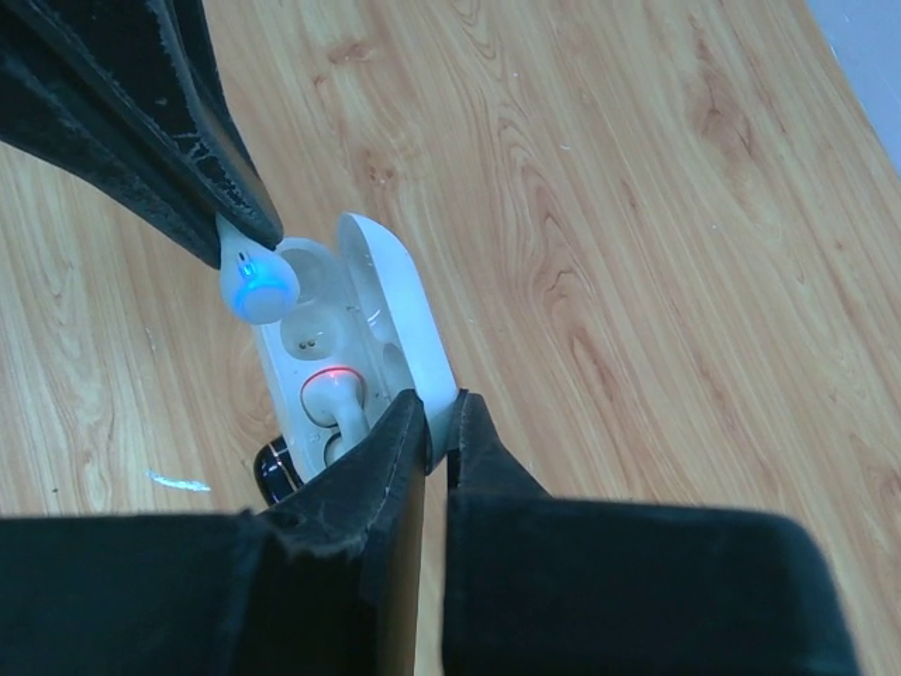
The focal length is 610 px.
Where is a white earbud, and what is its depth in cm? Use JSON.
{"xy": [261, 285], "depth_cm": 12.4}
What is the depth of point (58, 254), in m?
0.33
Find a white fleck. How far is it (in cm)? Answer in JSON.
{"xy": [161, 479], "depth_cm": 31.0}
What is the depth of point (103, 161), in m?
0.09
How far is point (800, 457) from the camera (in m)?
0.41
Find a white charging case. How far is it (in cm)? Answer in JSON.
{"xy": [359, 327], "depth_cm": 15.1}
